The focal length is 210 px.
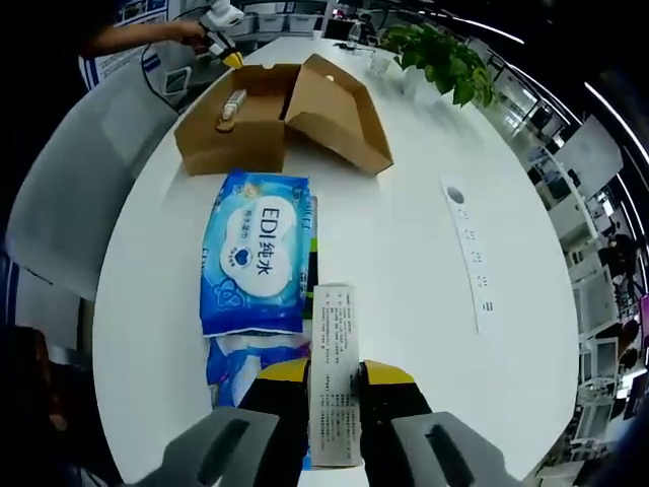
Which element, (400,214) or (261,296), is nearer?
(261,296)

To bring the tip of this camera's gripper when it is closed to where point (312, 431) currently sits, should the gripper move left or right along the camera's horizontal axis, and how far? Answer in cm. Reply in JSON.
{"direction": "left", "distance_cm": 2.2}

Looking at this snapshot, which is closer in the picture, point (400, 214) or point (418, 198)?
point (400, 214)

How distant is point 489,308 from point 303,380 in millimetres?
320

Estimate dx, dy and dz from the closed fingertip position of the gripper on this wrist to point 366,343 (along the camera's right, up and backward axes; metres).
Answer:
(0.024, -0.035, -0.093)

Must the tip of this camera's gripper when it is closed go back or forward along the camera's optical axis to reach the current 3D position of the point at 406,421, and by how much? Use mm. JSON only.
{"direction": "back", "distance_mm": 75}

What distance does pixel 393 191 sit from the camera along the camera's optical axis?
0.316 metres

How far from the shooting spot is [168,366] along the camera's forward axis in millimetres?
163

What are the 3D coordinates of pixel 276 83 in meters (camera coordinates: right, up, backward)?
(-0.132, 0.402, -0.351)

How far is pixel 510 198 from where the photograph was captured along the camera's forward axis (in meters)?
0.426

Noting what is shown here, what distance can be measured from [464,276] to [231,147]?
37.7cm

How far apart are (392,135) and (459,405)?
0.499 m

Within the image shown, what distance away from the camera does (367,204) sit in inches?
11.56

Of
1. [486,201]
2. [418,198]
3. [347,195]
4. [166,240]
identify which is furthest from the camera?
[486,201]

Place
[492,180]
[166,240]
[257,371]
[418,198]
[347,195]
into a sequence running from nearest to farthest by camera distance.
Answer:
[257,371]
[166,240]
[347,195]
[418,198]
[492,180]

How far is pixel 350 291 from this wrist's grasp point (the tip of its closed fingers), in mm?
37

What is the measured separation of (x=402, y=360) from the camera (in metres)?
0.219

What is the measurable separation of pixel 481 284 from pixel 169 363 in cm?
43.9

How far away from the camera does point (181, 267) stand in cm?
20.9

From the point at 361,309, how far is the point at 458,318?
0.145 metres

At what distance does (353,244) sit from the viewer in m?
0.264

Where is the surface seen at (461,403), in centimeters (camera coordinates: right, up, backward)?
(17.4, -19.4, -20.6)

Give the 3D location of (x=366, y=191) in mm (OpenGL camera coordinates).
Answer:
(48, 103, -303)

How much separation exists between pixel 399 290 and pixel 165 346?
0.936 ft

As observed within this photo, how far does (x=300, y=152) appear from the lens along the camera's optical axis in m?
0.312

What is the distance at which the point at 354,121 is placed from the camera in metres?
0.340

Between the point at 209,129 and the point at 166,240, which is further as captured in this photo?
the point at 166,240
